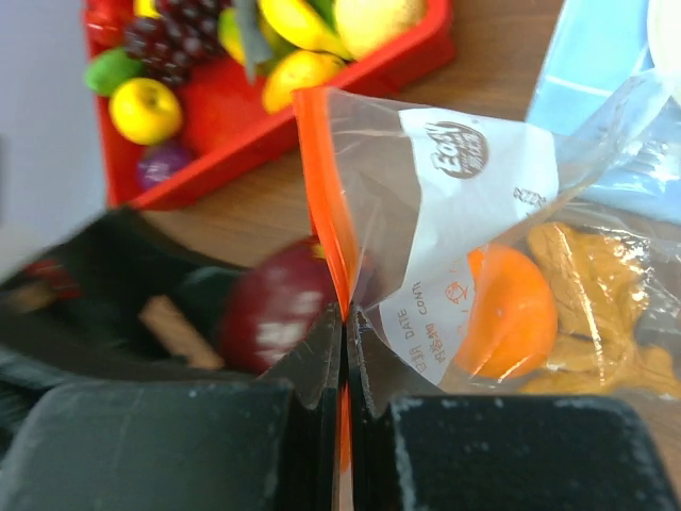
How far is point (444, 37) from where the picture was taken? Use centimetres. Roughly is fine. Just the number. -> 32
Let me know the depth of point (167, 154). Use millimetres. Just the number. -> 491
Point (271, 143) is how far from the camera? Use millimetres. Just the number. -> 413
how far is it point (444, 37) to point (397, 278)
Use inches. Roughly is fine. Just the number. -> 10
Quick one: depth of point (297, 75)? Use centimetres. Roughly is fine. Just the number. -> 37
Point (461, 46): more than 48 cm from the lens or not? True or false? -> false
